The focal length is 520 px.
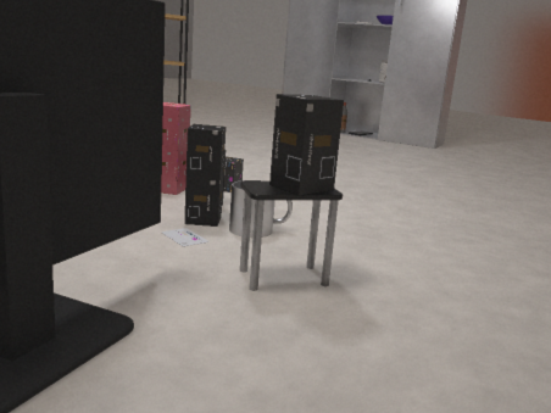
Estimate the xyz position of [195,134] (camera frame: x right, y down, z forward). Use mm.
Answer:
(-152, -137, 997)

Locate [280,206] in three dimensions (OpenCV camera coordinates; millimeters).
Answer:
(13, 0, 1226)

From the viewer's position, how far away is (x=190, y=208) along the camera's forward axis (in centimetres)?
103.8

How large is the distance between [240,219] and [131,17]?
44.6cm

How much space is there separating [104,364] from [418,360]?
0.362m

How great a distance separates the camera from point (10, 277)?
531 millimetres

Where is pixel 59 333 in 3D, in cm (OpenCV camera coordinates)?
(-24.7, 14.5, 61.1)

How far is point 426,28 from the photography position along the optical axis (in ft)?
7.396

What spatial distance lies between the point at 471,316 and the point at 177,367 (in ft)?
1.400

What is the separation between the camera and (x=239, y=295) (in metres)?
0.758

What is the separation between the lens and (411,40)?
7.527 feet

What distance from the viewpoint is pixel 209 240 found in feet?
3.178

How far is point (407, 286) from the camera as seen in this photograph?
2.719ft

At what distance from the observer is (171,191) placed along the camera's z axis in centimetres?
125.1

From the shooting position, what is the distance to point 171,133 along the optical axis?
1.214 meters
